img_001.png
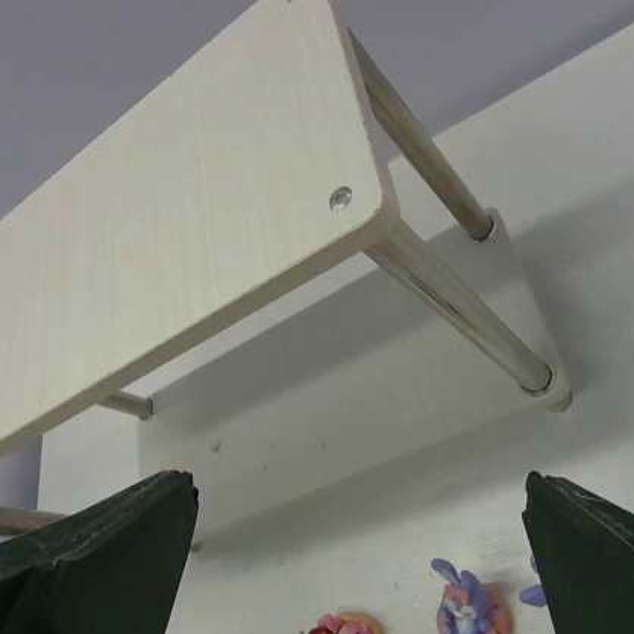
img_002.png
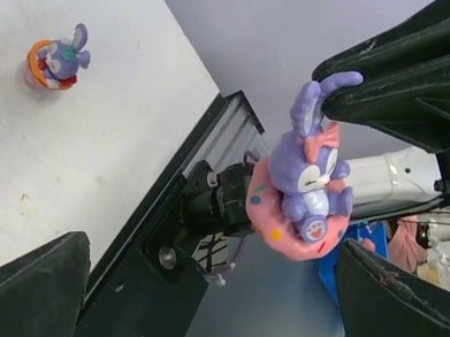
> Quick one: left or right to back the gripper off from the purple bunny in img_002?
Left
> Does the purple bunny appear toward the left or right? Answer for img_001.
Right
